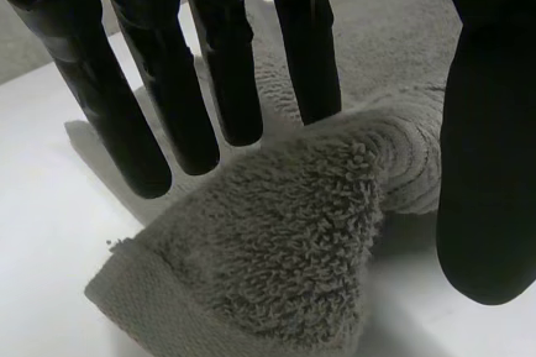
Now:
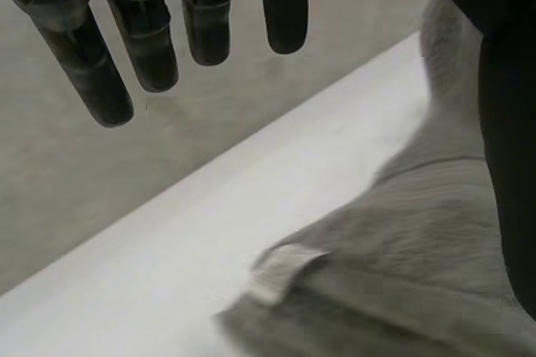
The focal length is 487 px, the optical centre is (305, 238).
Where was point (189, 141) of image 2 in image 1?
out of view
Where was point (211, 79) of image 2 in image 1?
out of view
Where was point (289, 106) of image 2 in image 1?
out of view
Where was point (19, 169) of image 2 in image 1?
out of view
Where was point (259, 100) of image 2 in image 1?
out of view
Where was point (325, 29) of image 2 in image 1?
out of view
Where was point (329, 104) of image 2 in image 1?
out of view
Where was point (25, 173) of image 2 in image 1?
out of view
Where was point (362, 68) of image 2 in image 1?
out of view
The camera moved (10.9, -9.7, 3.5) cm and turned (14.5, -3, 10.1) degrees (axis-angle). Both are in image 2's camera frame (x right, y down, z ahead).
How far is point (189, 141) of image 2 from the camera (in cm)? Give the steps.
Match in image 1: out of view, so can't triangulate
Estimated depth ≈ 71.8 cm
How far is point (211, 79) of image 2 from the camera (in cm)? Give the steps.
Match in image 1: out of view, so can't triangulate
Estimated depth ≈ 71.5 cm
